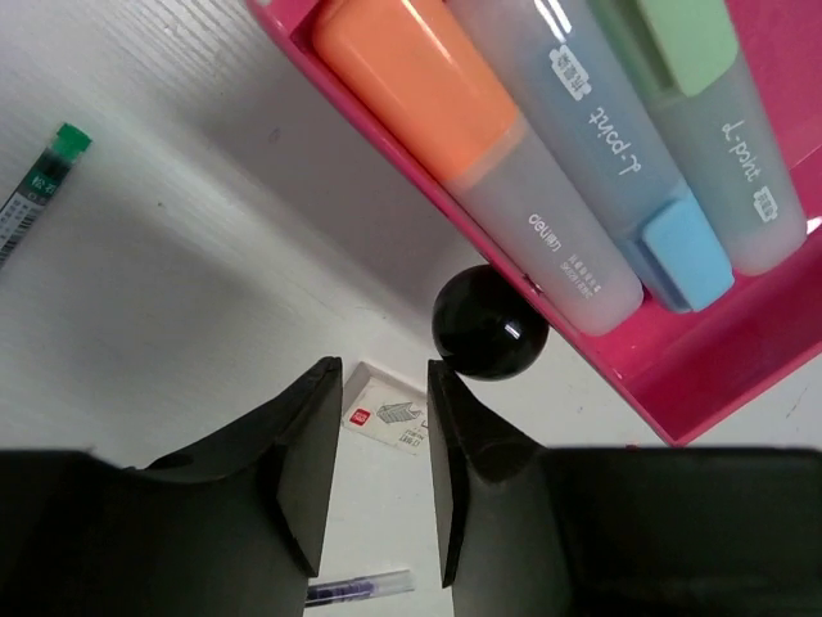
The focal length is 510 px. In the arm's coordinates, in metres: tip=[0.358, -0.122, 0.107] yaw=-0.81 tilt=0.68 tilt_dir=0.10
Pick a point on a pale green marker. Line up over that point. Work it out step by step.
Pale green marker: pixel (674, 45)
Going straight down, the gripper lands at: (298, 283)
Gap right in the picture ~ 0.054 m
Gap up in the picture ~ 0.085 m
Picture right, in the arm's axes = (cos(yaw), sin(yaw)) = (cos(-0.81), sin(-0.81)) = (0.689, -0.724)
Picture up, in the arm's axes = (-sin(yaw), cos(yaw)) = (0.724, 0.689)
Move = gap right * picture right + gap up * picture up = 0.054 * (0.689, -0.724) + 0.085 * (0.724, 0.689) = (0.099, 0.019) m
Goal = tip + move = (0.358, -0.122) + (0.099, 0.019) = (0.457, -0.103) m
Distance to move = sqrt(0.099**2 + 0.019**2) = 0.101 m
Lined up before moving (within 0.02 m)? 0.101 >= 0.02, so no
